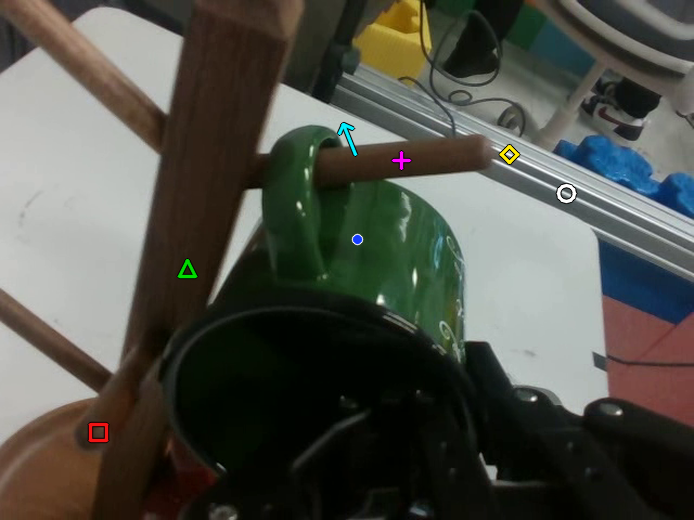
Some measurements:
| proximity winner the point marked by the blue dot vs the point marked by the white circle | The point marked by the blue dot. |
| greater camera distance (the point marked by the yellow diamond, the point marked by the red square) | The point marked by the yellow diamond. |
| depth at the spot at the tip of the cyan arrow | 69 cm. |
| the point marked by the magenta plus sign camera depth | 17 cm. |
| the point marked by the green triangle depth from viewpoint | 19 cm. |
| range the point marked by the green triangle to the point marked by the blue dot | 6 cm. |
